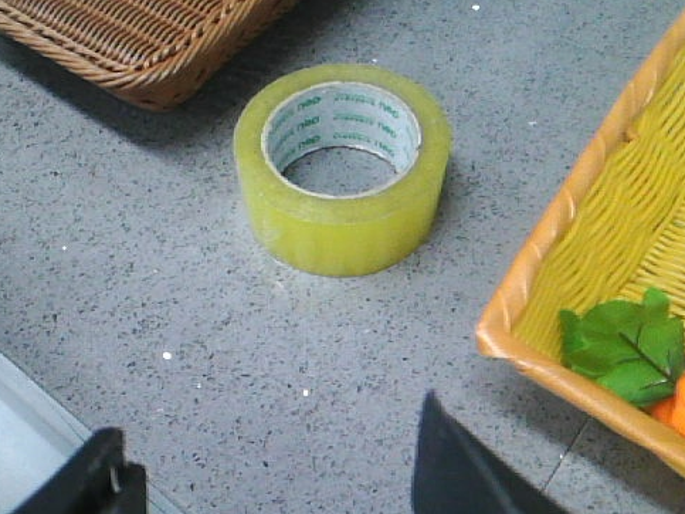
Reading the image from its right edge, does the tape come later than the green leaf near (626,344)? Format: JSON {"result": "yes"}
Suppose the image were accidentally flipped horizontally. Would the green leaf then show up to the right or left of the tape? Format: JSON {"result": "left"}
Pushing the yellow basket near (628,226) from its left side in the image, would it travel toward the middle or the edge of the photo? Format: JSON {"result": "the edge"}
